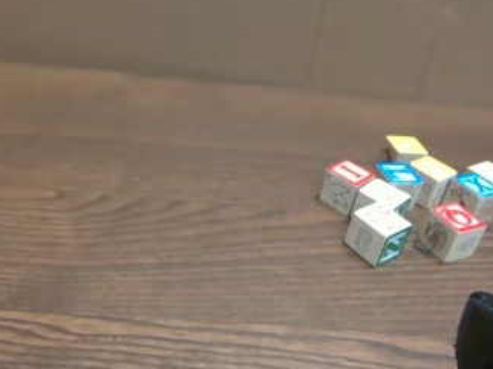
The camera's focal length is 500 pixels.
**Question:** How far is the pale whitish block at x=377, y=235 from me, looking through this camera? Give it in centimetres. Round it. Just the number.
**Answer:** 35

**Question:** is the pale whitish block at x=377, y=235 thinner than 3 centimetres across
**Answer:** No.

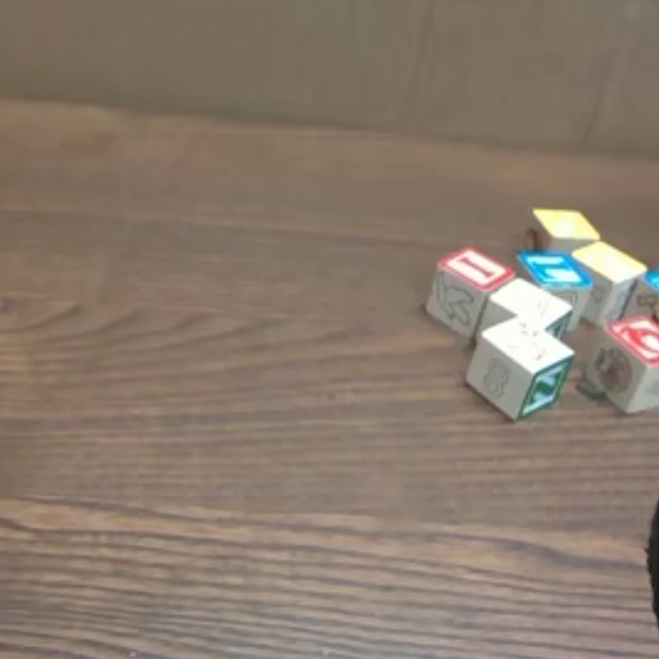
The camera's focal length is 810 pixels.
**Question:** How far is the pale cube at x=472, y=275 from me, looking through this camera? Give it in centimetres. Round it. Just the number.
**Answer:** 40

